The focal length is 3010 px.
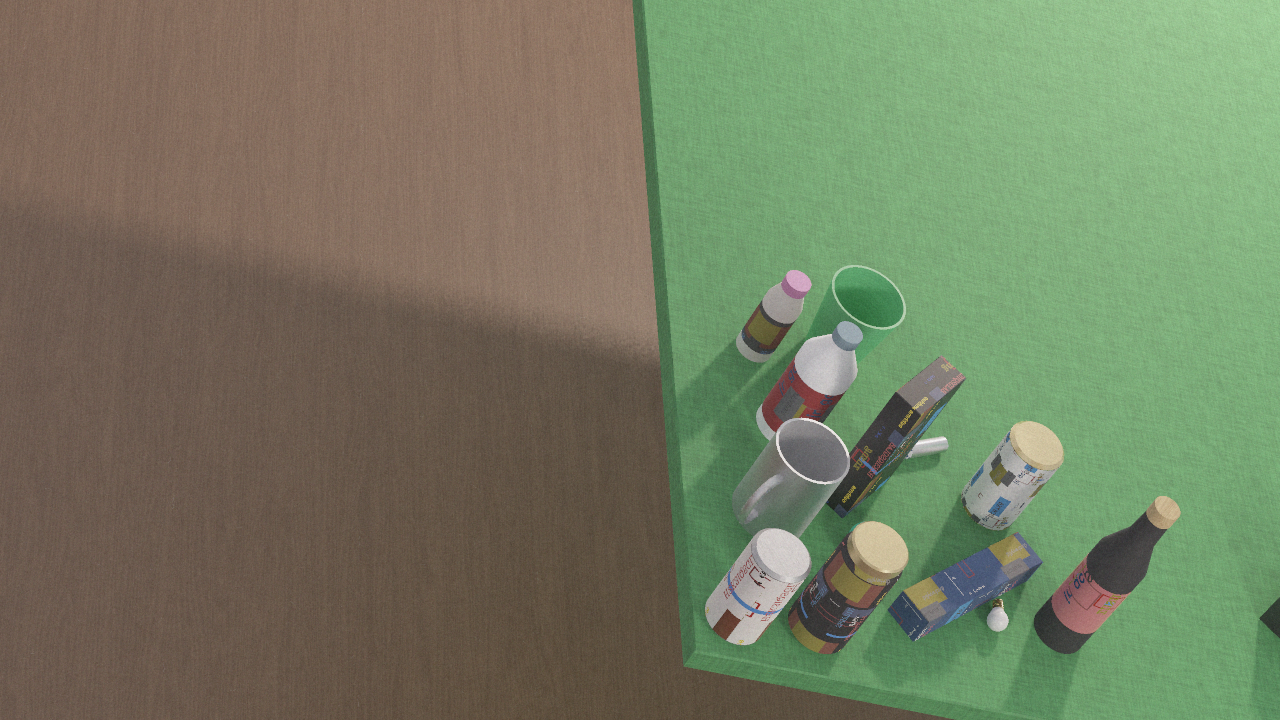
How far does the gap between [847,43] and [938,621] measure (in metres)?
0.89

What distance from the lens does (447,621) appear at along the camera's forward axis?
3.88 meters

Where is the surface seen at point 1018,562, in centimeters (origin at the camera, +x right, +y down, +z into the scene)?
(40.7, 21.8, 323.6)

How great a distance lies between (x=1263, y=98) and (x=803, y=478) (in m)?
1.25

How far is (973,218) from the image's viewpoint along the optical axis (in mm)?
3630

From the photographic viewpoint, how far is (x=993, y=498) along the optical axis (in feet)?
10.72

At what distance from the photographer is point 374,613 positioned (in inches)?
151.16

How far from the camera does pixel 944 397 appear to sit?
3135mm

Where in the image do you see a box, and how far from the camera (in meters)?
[964,586], 3.181 meters

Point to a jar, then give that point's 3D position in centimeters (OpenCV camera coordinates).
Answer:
[848,587], at (20.8, 22.7, 300.9)

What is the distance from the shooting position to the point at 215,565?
3.79 metres

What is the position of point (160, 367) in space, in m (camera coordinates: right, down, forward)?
(-0.630, 0.010, 3.951)

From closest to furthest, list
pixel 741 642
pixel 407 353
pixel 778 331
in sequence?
pixel 741 642 < pixel 778 331 < pixel 407 353

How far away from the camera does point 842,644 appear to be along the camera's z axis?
3082 mm

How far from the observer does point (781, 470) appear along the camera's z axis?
3.09 m

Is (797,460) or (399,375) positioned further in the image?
(399,375)

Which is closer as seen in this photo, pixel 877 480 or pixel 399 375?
pixel 877 480

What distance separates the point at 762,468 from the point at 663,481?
107.2cm

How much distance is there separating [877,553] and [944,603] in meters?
0.19
